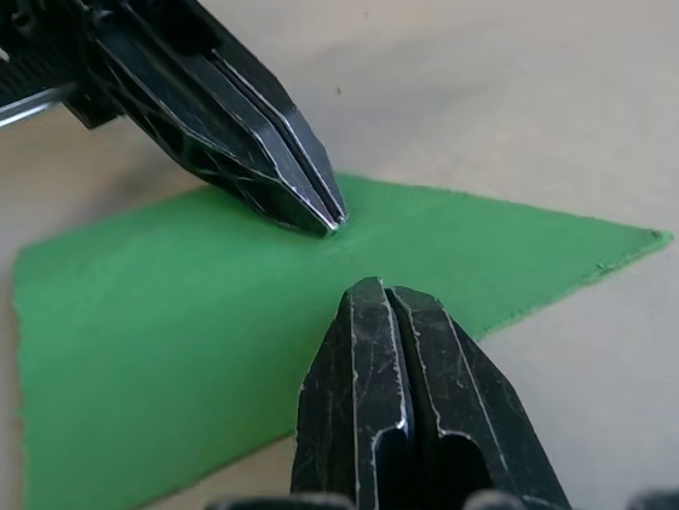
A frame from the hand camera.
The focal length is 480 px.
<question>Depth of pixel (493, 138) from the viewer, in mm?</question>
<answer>138 millimeters</answer>
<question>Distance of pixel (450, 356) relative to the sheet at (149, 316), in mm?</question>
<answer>73 millimeters</answer>
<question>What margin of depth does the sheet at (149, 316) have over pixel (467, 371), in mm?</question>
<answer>44 millimeters</answer>
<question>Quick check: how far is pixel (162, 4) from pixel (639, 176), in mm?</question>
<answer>131 millimeters</answer>
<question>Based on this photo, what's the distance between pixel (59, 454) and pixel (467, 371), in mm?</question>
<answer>78 millimeters</answer>
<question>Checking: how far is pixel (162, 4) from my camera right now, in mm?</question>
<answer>117 millimeters</answer>
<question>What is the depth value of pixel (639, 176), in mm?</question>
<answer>122 millimeters</answer>
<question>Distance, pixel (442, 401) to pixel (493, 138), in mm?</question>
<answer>99 millimeters</answer>
